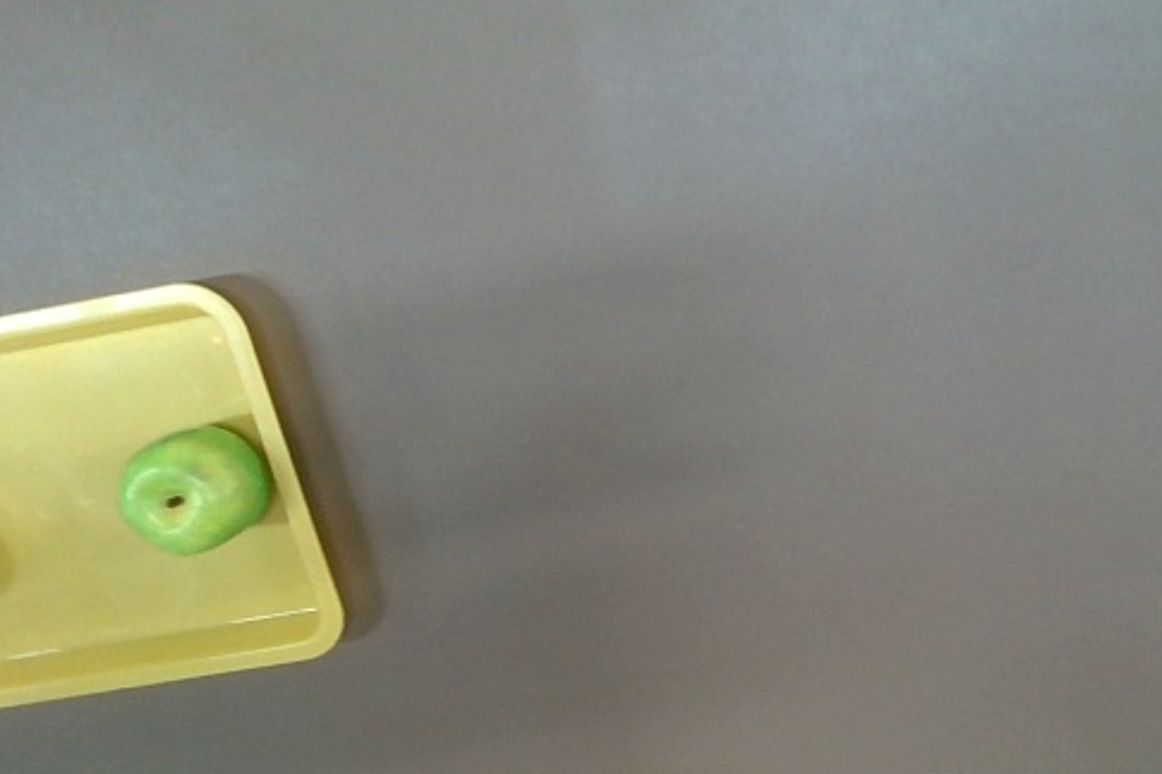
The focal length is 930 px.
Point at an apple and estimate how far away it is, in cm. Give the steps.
Position in the image: (195, 487)
Opposite edges: (168, 437), (222, 544)
Span in the image = sqrt((222 - 168)**2 + (544 - 437)**2) = 120 px
Physical span ~ 7.4 cm
Depth = focal length * physical span / span in the image = 930 * 7.4 / 120 = 57.4 cm
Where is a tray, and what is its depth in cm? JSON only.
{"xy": [65, 387], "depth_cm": 61.5}
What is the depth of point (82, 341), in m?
0.604
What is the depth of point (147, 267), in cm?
58.9
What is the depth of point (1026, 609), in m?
0.655
